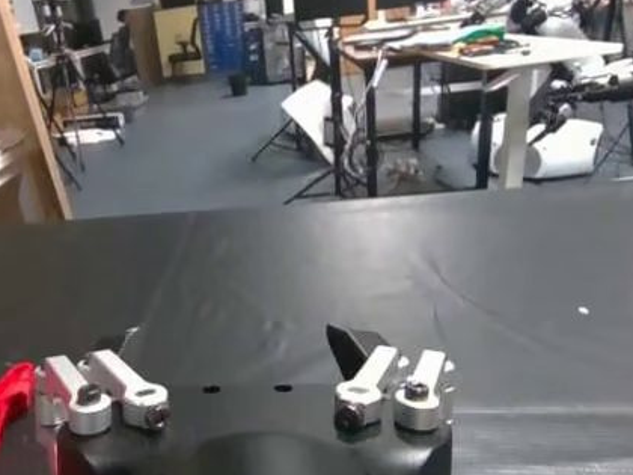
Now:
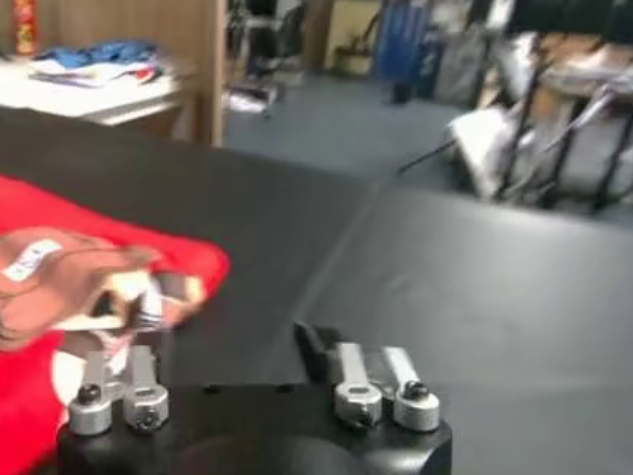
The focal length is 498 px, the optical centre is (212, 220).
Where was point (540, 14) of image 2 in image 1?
[315, 3]
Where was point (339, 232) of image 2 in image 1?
[142, 282]
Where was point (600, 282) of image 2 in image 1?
[325, 262]
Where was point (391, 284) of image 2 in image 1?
[179, 316]
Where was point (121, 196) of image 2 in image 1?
out of view
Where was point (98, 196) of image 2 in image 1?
out of view
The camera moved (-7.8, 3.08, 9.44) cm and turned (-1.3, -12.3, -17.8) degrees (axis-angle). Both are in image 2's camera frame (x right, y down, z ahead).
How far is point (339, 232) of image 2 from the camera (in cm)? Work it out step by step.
Same point in image 1: (142, 282)
Lens distortion: small
Without the rotation = (142, 282) rotated by (1.3, 12.3, 17.8) degrees = (234, 262)
Shift in x = 234 - 339 = -105 px
Pixels from centre = 234 - 212 = 22 px
Depth = (focal length * move right - pixels from centre * move ahead) / shift = (498 * (-7.8) - 22 * 9.44) / (-105) = (-3884.4 - 207.68) / (-105) = -4092.08 / (-105) = 39.0 cm
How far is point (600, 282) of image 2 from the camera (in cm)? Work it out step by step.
Same point in image 1: (325, 262)
Lens distortion: small
Without the rotation = (325, 262) rotated by (1.3, 12.3, 17.8) degrees = (424, 305)
Shift in x = 424 - 600 = -176 px
Pixels from centre = 424 - 212 = 212 px
Depth = (focal length * move right - pixels from centre * move ahead) / shift = (498 * (-7.8) - 212 * 9.44) / (-176) = (-3884.4 - 2001.28) / (-176) = -5885.68 / (-176) = 33.4 cm
